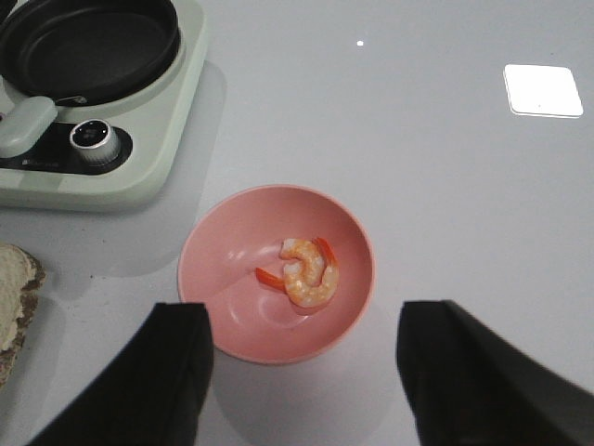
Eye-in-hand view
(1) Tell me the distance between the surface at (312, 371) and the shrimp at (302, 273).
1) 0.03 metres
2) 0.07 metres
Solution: 2
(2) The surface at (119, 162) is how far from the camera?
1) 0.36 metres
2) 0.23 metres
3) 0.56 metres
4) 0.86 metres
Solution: 1
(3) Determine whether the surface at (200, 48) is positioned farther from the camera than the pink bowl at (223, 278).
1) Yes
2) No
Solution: 1
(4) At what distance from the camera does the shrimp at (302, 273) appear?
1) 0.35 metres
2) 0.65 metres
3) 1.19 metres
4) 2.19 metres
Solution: 1
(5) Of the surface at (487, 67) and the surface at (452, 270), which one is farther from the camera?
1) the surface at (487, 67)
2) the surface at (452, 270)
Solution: 1
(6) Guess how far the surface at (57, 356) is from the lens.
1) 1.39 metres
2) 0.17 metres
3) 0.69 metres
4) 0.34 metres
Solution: 4
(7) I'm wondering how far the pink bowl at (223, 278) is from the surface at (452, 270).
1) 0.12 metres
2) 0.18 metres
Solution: 2
